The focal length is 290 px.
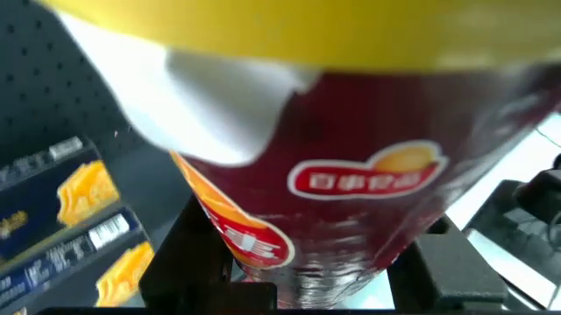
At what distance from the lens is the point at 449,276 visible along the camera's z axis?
7.1 centimetres

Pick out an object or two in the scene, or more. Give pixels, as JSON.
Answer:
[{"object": "held can", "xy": [351, 166]}]

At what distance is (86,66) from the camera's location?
350 mm

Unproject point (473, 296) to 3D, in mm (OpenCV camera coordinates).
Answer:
(46, 32, 67)

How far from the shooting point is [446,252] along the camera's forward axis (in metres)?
0.08

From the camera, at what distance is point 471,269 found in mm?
73

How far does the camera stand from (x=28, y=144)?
356mm

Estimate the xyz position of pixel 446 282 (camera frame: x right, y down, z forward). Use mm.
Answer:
(41, 30, 70)

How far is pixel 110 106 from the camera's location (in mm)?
403

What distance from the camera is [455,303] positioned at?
68mm

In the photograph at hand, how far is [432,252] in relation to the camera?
78 mm
